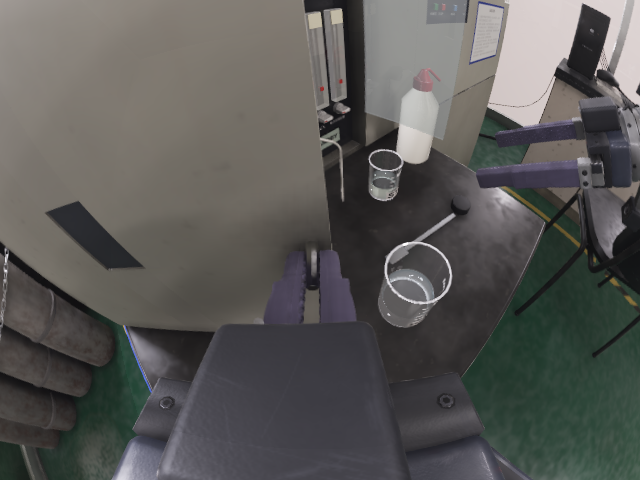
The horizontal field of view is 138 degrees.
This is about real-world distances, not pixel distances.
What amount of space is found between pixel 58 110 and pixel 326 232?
16.1cm

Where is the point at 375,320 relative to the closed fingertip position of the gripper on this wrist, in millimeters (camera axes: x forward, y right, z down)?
(167, 78, 91)

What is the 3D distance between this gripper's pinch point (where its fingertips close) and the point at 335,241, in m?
0.246

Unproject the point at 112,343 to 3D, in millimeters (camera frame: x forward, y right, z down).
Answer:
(900, -955, 476)

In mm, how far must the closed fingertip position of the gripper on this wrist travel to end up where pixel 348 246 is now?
241

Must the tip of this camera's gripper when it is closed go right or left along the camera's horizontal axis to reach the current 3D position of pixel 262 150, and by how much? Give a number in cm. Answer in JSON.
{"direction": "left", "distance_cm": 2.0}

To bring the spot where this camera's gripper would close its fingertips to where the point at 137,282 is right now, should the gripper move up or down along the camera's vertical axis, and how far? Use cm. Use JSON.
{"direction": "down", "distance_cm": 2.6}

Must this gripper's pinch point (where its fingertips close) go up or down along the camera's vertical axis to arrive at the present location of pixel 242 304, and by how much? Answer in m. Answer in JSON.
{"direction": "down", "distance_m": 0.048}

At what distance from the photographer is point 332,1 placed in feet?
0.966

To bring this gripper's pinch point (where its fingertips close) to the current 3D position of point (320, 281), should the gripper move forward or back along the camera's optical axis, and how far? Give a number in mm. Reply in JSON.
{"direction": "back", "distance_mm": 39}

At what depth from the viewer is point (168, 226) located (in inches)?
5.68

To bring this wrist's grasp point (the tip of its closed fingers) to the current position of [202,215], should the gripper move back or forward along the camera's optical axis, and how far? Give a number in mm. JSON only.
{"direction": "back", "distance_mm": 30}

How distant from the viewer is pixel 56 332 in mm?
605

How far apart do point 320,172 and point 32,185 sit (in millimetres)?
190

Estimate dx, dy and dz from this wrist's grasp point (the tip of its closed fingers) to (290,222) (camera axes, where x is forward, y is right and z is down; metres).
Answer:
(-0.021, -0.012, -0.024)

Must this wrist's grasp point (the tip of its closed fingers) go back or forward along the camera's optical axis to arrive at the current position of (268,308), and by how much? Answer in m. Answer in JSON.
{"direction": "back", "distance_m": 0.061}

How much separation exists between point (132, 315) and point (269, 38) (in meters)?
0.372

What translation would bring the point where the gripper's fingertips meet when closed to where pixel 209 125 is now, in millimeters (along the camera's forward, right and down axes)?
(-74, -40, -60)

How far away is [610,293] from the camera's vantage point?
785 mm

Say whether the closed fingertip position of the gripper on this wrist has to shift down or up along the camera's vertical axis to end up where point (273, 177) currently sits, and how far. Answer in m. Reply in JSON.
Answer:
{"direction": "up", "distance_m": 0.043}
